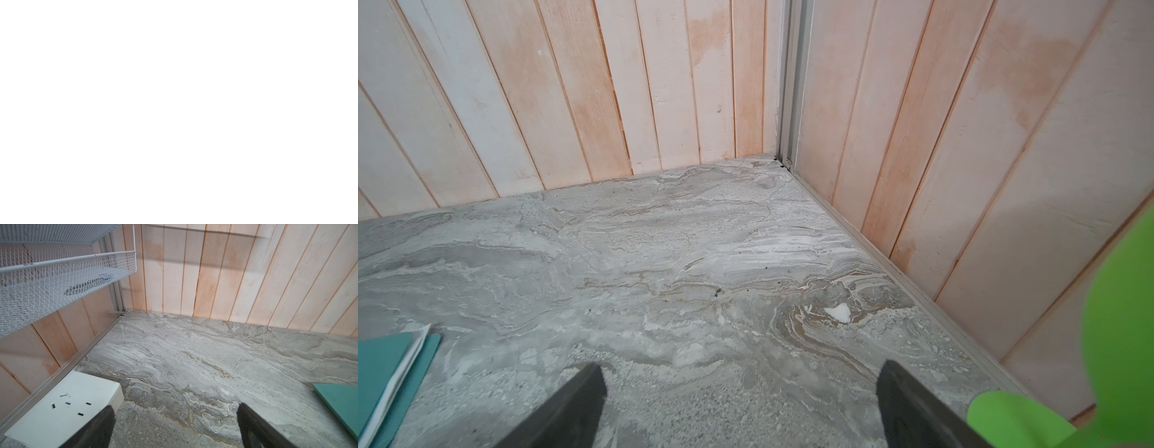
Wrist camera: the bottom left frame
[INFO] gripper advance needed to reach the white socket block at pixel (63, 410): 4.2 cm.
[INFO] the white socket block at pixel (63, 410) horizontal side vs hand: Left.
